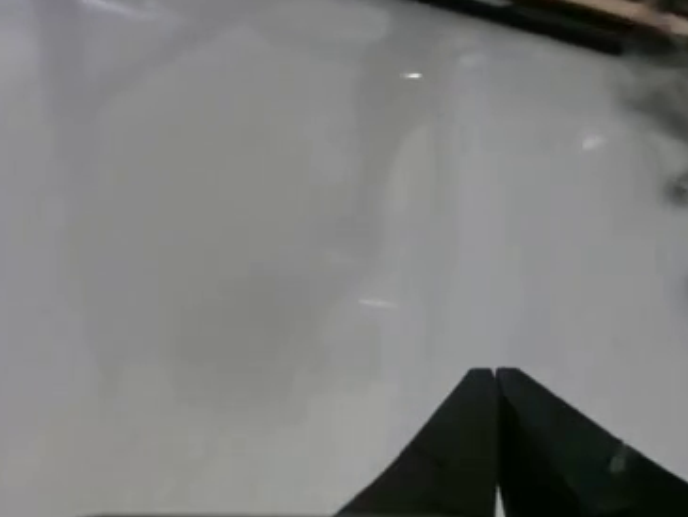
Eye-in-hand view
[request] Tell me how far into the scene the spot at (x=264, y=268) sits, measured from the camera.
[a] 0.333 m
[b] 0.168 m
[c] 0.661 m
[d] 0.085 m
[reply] a
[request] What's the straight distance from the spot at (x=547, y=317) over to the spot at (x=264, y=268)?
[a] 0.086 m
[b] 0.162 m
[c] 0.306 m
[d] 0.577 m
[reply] b
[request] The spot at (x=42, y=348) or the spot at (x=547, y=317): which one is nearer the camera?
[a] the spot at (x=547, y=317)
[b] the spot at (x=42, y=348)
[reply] b
